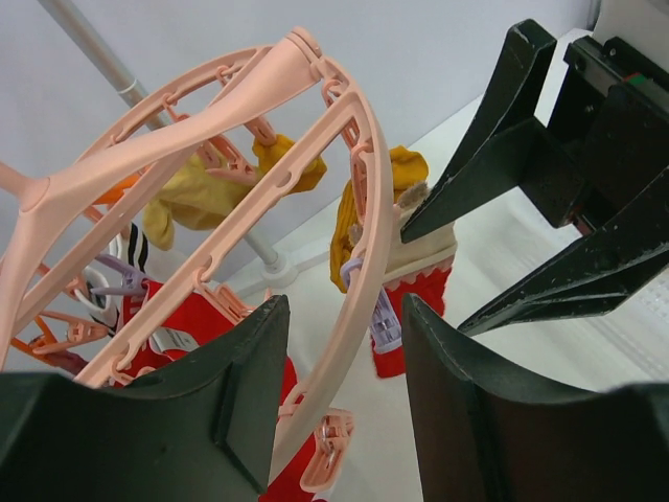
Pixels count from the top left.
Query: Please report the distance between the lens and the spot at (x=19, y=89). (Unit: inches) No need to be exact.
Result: It's about 16 in away.
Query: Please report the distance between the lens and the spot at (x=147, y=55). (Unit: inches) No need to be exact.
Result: It's about 17 in away.
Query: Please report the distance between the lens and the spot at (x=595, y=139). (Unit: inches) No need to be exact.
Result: It's about 7 in away.
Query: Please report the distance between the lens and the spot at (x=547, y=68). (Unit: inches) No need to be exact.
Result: It's about 7 in away.
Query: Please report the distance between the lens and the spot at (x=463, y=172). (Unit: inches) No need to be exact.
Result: It's about 8 in away.
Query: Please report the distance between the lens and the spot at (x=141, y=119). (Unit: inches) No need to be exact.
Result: It's about 13 in away.
